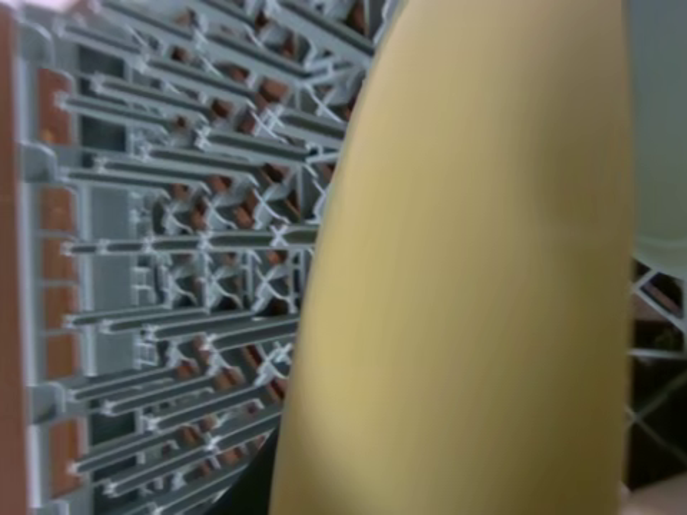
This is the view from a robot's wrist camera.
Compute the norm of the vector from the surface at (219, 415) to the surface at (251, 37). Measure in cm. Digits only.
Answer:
27.2
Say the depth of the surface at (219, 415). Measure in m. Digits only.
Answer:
0.343
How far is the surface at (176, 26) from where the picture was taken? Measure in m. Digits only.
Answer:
0.345
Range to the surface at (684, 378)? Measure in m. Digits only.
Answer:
0.187
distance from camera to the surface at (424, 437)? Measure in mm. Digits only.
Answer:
60
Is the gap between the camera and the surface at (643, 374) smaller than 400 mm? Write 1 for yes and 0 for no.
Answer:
1
